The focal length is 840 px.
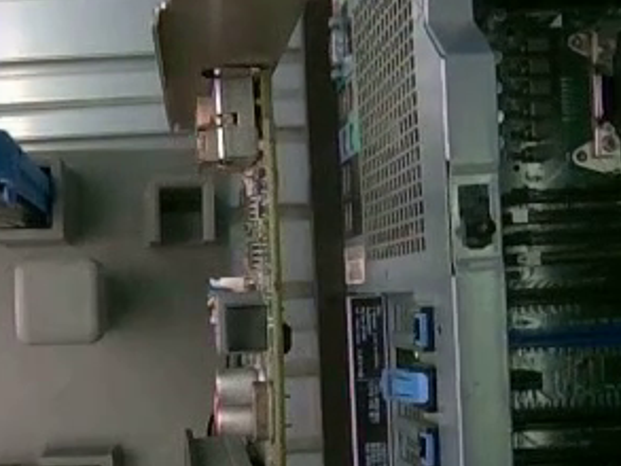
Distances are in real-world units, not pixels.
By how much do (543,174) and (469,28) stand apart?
0.164m

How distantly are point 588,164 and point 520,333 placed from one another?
90mm

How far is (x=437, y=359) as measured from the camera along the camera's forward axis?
283 mm

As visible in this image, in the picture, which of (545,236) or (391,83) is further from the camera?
(545,236)

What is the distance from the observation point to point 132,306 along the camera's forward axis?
0.411 meters

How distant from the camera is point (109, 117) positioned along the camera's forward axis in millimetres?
420

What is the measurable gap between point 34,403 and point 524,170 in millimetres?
268

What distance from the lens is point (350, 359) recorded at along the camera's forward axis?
0.415 m

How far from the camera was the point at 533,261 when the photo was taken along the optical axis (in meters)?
0.419

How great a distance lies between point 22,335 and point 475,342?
0.147 meters

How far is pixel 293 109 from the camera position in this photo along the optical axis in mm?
435

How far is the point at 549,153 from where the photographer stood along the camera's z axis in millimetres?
433

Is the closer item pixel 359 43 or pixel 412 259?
pixel 412 259

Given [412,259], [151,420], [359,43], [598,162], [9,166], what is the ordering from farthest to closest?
[598,162] → [151,420] → [359,43] → [412,259] → [9,166]

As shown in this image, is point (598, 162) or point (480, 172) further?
point (598, 162)

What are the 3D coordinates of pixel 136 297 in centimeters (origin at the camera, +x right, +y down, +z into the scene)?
(-8.7, 3.2, 41.2)

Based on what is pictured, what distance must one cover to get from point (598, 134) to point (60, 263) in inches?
11.10

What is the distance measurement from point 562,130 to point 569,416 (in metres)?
0.141

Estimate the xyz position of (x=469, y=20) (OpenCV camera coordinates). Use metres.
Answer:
(0.050, -0.068, 0.289)

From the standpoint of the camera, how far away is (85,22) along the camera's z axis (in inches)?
16.61

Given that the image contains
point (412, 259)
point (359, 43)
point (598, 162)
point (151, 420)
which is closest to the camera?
point (412, 259)

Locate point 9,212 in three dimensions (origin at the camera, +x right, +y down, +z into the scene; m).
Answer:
(-0.117, -0.008, 0.314)

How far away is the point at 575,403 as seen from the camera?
1.409ft
